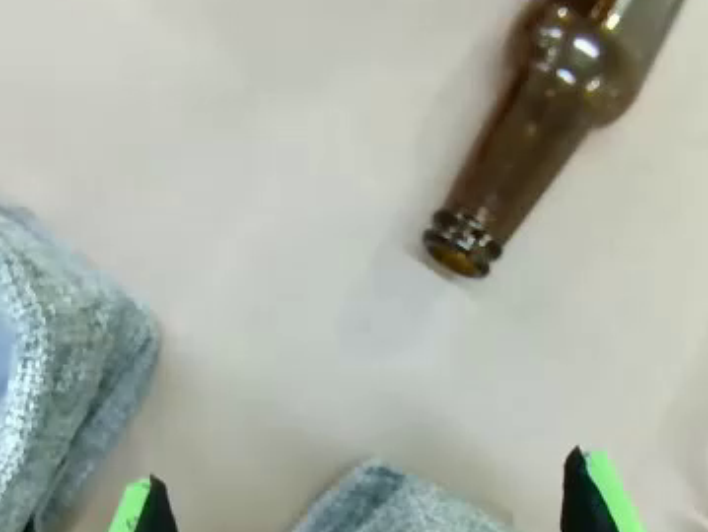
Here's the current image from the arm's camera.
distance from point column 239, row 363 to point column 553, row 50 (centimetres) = 16
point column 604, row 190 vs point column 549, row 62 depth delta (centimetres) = 4
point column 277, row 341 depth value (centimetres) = 25
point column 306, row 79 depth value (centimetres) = 27
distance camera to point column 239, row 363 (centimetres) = 25
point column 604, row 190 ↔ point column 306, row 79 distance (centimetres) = 13
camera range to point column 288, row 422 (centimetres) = 25
